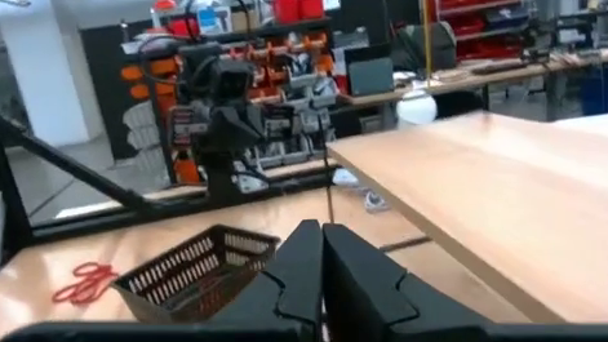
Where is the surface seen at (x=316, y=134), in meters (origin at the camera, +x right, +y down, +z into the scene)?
(0.068, -0.206, 2.384)

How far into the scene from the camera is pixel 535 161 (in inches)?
11.91

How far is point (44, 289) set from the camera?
538mm

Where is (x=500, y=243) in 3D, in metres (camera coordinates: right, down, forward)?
(0.093, 0.034, 0.204)

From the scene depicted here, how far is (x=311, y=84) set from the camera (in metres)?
2.315

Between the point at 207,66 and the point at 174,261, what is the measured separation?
28.0cm

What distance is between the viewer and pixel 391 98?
2.285 metres

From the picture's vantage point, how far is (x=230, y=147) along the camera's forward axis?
556 millimetres

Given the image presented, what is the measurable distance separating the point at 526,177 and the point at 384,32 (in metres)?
4.929

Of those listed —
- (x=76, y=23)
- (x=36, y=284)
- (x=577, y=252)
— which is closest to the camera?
(x=577, y=252)

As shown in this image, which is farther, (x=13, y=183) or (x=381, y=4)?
(x=381, y=4)

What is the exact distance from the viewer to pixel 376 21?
4.820 metres

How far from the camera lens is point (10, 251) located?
67.4cm

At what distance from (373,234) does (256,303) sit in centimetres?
50.9

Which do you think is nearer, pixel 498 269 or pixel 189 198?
pixel 498 269

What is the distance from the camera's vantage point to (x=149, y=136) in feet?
9.063

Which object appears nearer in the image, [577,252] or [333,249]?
[333,249]

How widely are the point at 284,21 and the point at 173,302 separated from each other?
2023mm

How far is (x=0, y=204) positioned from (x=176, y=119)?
37.6cm

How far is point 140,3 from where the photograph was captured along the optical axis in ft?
14.441

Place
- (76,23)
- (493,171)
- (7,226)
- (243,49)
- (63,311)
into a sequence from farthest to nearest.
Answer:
(76,23) → (243,49) → (7,226) → (63,311) → (493,171)

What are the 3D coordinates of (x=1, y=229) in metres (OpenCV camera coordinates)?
(-0.494, 0.095, 0.646)

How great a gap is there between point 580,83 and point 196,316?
324.0 cm
